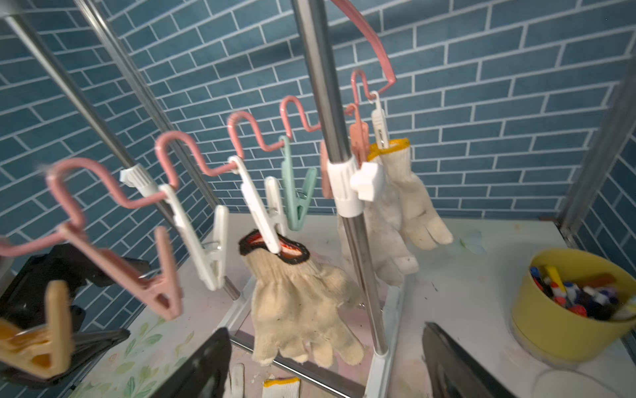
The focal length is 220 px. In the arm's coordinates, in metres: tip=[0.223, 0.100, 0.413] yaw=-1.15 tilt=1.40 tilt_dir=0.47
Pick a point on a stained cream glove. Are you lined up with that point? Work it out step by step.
Stained cream glove: pixel (425, 228)
Where the gripper would land, going straight down: below the image
Offset right in the image: about 0.102 m
Offset up in the image: about 0.164 m
Image right, in the arm's axes = (cos(yaw), sin(yaw)) = (cos(-1.15), sin(-1.15)) = (0.408, -0.913)
Image up, in the arm's axes = (-sin(yaw), cos(yaw)) = (0.913, 0.408)
Move = offset right * image right + offset up * image up = 0.102 * (0.408, -0.913) + 0.164 * (0.913, 0.408) = (0.191, -0.026) m
New position = tip + move = (0.223, 0.100) + (0.191, -0.026) = (0.414, 0.074) m
Length of the move = sqrt(0.191^2 + (-0.026)^2) = 0.193 m
Lined up (within 0.02 m)? 0.193 >= 0.02, so no
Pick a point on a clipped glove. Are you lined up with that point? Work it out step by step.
Clipped glove: pixel (394, 261)
Where the gripper would land, going straight down: below the image
Offset right in the image: about 0.058 m
Offset up in the image: about 0.147 m
Image right, in the arm's axes = (cos(yaw), sin(yaw)) = (cos(-1.15), sin(-1.15)) = (0.408, -0.913)
Image up, in the arm's axes = (-sin(yaw), cos(yaw)) = (0.913, 0.408)
Move = offset right * image right + offset up * image up = 0.058 * (0.408, -0.913) + 0.147 * (0.913, 0.408) = (0.158, 0.007) m
New position = tip + move = (0.223, 0.100) + (0.158, 0.007) = (0.381, 0.107) m
Length of the move = sqrt(0.158^2 + 0.007^2) = 0.158 m
Lined up (within 0.02 m)? 0.158 >= 0.02, so no
